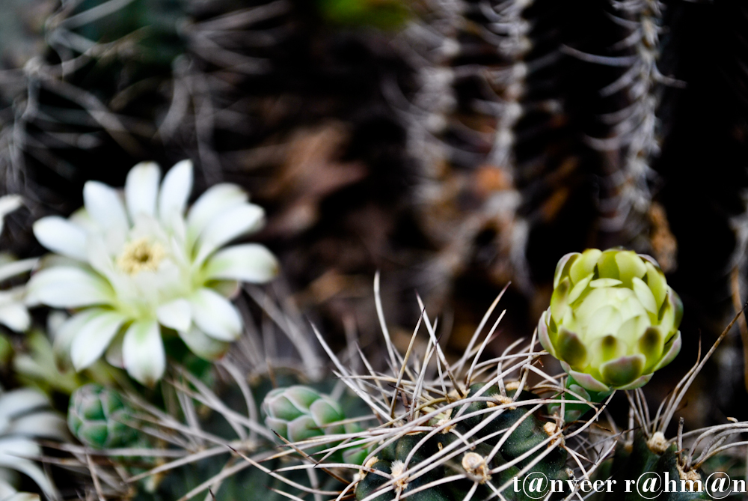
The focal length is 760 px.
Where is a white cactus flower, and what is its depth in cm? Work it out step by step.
Pixel: (149, 268)
Opposite edges: (33, 302), (264, 219)
Size in pixels = sqrt((264 - 33)^2 + (302 - 219)^2) = 245 px
Physical size ≈ 4.5 cm
Depth = focal length * physical size / size in pixels = 760 * 4.5 / 245 = 14.0 cm
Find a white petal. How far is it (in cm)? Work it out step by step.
Pixel: (68, 287)
Opposite edges: (28, 285), (111, 291)
Size in pixels = sqrt((111 - 28)^2 + (291 - 285)^2) = 83 px
Physical size ≈ 1.5 cm
Depth = focal length * physical size / size in pixels = 760 * 1.5 / 83 = 13.7 cm
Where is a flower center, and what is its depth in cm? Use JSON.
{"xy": [140, 256], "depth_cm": 13.8}
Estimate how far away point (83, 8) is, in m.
0.171
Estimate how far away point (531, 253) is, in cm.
18.4
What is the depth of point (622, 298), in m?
0.104
